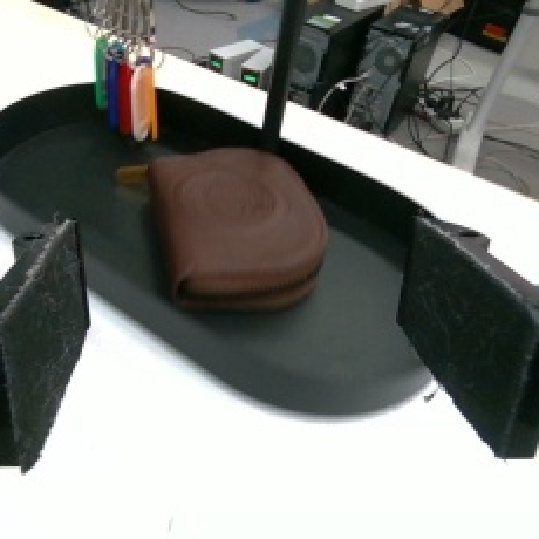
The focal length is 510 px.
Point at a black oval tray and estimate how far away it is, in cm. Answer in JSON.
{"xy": [319, 357], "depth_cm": 23.8}
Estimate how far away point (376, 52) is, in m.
1.525
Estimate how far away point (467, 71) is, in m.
2.126
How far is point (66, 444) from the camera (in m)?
0.201
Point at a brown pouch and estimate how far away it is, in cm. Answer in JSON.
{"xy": [240, 219], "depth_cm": 26.3}
